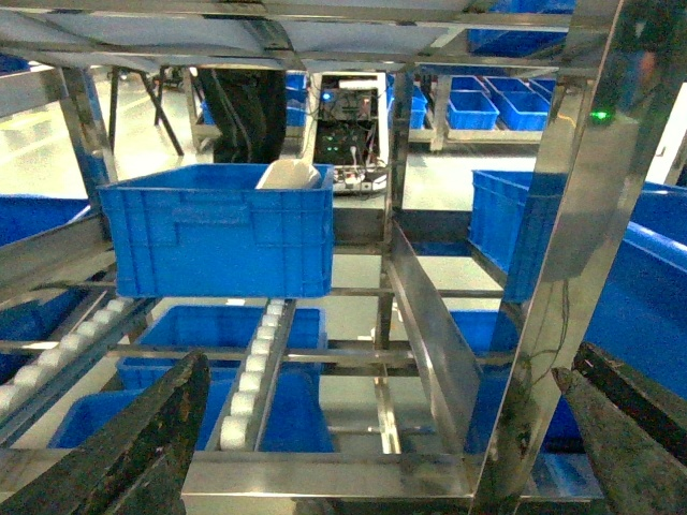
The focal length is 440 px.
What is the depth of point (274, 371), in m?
0.515
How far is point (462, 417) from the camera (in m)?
0.430
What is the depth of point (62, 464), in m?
0.066
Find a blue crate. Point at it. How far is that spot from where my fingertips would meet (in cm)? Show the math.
Where the fingertips would meet: at (393, 364), depth ≈ 10.0 cm
Blue crate: at (196, 233), depth ≈ 60.0 cm
Ahead = object depth - fingertip depth = 60.0 - 10.0 = 50.0 cm
Right of the fingertips ≈ -23.0 cm
Down from the fingertips ≈ -6.9 cm
Straight-line distance = √(ahead² + right² + down²) = √(50.0² + (-23.0)² + (-6.9)²) = 55.5 cm
